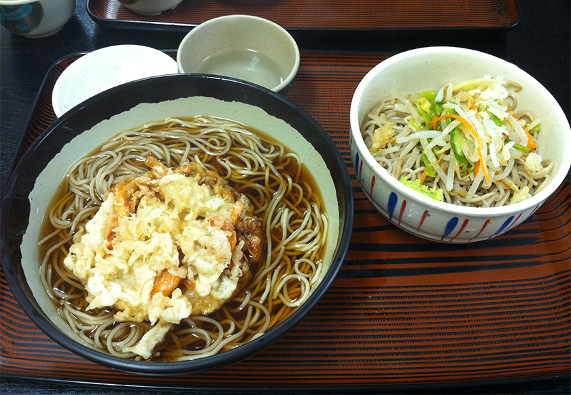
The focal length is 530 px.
Q: Between the small gray ceramic cup at pixel 240,52 and the white ceramic bowl at pixel 107,73, what's the distance? A rough figure will do.
A: 93 mm
Q: how long is the small gray ceramic cup at pixel 240,52
A rough figure will do.
A: 81 mm
